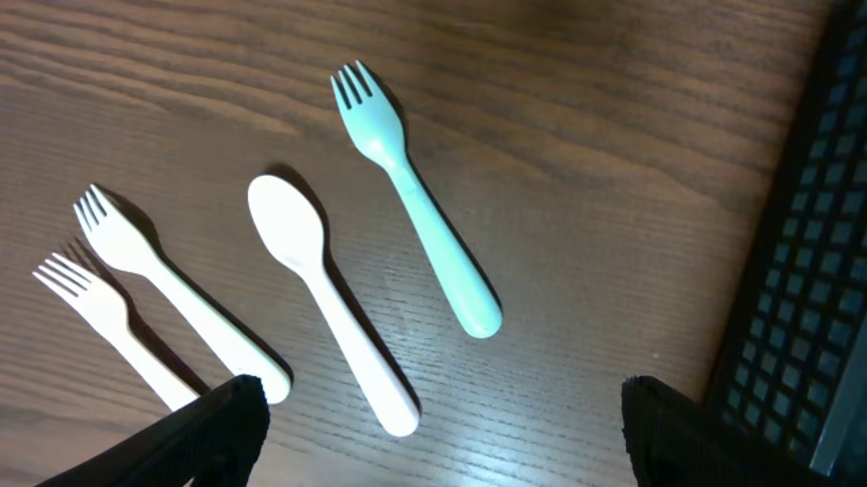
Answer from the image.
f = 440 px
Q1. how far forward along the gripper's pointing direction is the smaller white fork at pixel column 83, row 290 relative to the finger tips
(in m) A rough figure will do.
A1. It's 0.14 m.

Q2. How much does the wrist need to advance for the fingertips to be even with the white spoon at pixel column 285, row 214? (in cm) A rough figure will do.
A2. Approx. 14 cm.

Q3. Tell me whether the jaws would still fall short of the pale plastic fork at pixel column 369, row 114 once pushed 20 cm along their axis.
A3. no

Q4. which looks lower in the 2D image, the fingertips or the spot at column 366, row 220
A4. In the 2D image, the fingertips appear lower than the spot at column 366, row 220.

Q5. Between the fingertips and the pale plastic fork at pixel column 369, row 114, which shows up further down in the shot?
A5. In the shot, the fingertips appear further down.

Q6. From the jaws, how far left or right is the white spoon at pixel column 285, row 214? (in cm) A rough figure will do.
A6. Probably 8 cm to the left.

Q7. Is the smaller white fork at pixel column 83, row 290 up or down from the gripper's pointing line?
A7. Move the gripper down.

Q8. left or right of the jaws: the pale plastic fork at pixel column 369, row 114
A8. The pale plastic fork at pixel column 369, row 114? left.

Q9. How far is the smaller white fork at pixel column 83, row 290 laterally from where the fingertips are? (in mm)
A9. That's 202 mm to the left.

